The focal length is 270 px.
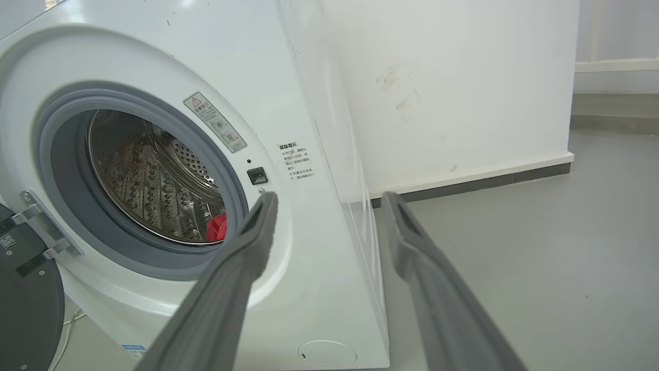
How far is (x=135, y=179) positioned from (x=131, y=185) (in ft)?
0.070

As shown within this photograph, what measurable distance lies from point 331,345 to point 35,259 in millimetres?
535

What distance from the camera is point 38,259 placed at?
41.5 centimetres

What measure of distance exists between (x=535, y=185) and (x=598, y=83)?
2.536 ft

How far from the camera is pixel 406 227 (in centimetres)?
9.1

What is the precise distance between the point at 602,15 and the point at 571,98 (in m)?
0.671

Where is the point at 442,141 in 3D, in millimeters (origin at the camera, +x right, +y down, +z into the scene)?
(379, -147, 888)

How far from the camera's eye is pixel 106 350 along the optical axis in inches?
30.97

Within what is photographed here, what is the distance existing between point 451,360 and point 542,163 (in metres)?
1.062

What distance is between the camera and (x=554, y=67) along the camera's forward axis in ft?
2.441

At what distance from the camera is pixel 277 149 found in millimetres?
305

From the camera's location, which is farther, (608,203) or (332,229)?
(608,203)

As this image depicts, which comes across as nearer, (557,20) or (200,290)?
(200,290)

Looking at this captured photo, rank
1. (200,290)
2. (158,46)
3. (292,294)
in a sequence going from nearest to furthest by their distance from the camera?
(200,290)
(158,46)
(292,294)

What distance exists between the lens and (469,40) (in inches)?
29.14

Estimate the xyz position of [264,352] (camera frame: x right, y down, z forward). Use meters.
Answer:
(-0.134, 0.344, 0.535)

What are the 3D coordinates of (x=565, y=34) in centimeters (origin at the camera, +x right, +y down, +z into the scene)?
(65.1, -41.6, 70.3)

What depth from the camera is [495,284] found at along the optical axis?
2.107 feet

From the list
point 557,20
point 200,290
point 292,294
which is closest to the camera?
point 200,290

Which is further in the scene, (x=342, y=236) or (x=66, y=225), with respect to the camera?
(x=66, y=225)

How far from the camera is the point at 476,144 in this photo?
0.878 metres

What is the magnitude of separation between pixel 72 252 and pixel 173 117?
381mm

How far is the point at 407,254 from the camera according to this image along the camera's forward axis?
8.4cm
